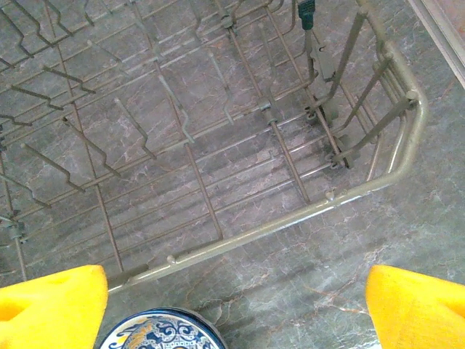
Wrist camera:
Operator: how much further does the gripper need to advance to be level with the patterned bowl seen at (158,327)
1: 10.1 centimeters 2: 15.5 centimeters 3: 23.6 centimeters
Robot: 1: 10.1 centimeters
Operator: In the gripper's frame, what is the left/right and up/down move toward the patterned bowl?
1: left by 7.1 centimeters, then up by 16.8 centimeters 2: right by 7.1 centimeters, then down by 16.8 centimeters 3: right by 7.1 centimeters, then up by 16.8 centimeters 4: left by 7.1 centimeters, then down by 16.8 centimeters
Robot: 4: left by 7.1 centimeters, then down by 16.8 centimeters
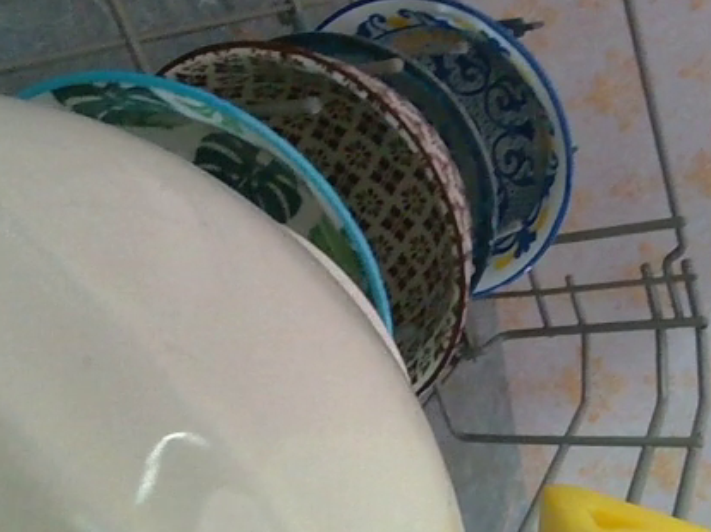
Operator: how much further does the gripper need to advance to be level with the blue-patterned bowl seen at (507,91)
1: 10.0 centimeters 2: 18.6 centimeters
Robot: 2: 18.6 centimeters
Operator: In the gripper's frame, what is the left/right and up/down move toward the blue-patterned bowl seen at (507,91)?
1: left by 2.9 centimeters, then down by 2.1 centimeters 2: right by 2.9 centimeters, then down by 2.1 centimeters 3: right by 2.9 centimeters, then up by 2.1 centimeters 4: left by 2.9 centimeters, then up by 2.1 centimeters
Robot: 3: right by 2.9 centimeters, then up by 2.1 centimeters
